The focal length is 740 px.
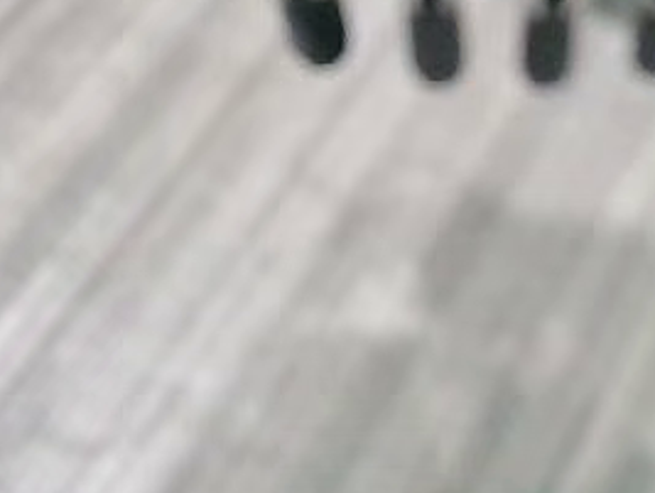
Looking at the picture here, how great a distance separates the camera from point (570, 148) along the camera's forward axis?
54.8 centimetres

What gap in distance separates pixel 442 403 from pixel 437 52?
1.184ft

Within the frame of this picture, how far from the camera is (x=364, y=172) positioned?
0.563m

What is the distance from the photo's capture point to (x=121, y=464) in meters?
0.532

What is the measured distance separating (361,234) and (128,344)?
7.03 inches

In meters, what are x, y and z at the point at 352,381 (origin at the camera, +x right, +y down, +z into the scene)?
(0.020, 0.094, 0.526)

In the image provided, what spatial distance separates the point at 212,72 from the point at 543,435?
0.371 metres

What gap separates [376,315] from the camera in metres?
0.535

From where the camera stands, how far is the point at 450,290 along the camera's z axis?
1.748ft

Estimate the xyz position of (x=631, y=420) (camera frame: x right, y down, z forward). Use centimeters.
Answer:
(21.4, 12.3, 49.5)

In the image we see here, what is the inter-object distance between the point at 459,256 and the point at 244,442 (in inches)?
7.77

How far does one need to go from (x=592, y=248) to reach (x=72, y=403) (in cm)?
38.1

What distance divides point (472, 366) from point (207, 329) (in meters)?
0.189

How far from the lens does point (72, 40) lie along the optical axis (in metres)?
0.621

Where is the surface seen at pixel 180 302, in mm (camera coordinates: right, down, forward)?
(-100, 40, 555)

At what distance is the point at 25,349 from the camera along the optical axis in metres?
0.560

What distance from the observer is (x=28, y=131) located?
23.78 inches

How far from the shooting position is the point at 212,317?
0.549 meters
